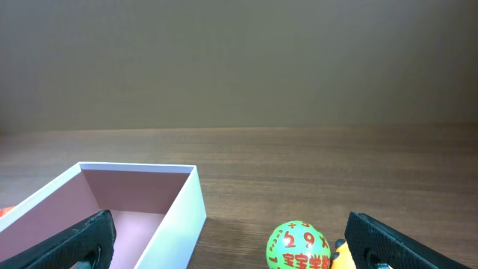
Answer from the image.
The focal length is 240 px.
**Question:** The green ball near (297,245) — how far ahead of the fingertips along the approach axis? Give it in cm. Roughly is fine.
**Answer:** 9 cm

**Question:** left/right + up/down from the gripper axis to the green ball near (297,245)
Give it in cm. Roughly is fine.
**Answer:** right 6 cm, down 12 cm

